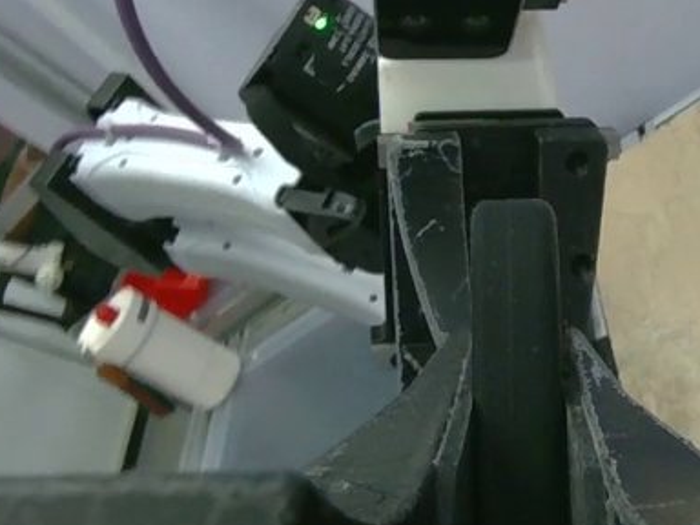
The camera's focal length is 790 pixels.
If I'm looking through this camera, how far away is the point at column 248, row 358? The camera sees the point at column 248, row 358 at a depth of 1048 mm.
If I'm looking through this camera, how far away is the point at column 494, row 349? The camera sees the point at column 494, row 349 at a depth of 112 mm.
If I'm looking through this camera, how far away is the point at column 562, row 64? The camera sees the point at column 562, row 64 at a depth of 732 mm.
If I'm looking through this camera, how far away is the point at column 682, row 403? The camera sees the point at column 682, row 403 at a depth of 519 mm.
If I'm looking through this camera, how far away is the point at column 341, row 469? The camera sees the point at column 341, row 469 at a depth of 93 mm.
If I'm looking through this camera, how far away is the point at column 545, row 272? The camera sees the point at column 545, row 272 at a depth of 116 mm.
